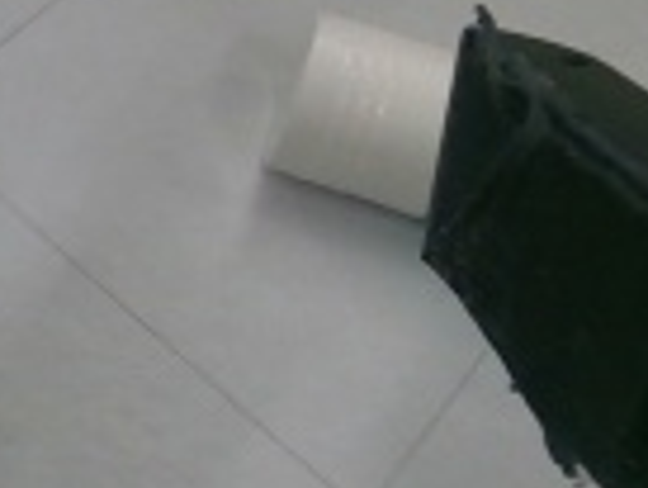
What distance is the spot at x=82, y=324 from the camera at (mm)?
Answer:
It's roughly 148 mm from the lens.
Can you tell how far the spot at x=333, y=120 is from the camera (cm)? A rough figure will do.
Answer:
About 16 cm from the camera.
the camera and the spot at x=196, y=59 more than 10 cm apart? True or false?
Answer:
true
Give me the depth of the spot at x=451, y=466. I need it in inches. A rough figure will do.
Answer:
6 in, roughly.
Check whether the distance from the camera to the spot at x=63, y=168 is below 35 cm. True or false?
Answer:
true
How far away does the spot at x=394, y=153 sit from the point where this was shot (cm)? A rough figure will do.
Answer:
Estimated at 16 cm.
